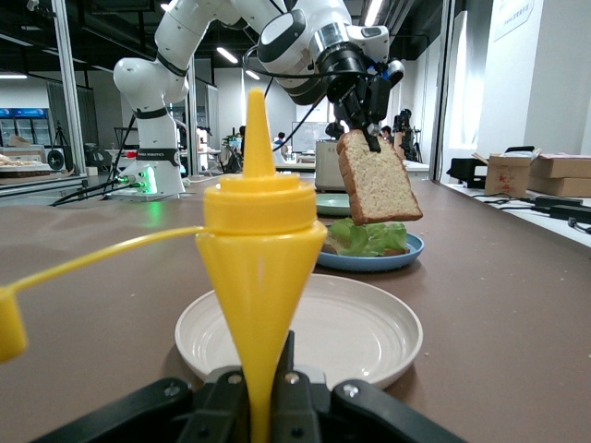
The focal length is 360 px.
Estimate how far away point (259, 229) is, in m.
0.10
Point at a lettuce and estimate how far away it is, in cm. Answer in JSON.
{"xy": [367, 240], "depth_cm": 51.1}
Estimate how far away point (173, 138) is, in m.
1.08
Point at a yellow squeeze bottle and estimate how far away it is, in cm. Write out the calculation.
Location: (259, 246)
Edge pixels: (200, 250), (306, 279)
Size in pixels = √((306 − 200)² + (279 − 250)²) = 110 px
Physical size ≈ 3.3 cm
Depth = focal length × physical size ÷ size in pixels = 360 × 3.3 ÷ 110 = 10.8 cm
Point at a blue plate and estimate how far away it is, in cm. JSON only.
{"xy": [331, 260], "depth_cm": 46.9}
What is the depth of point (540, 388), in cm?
24.9
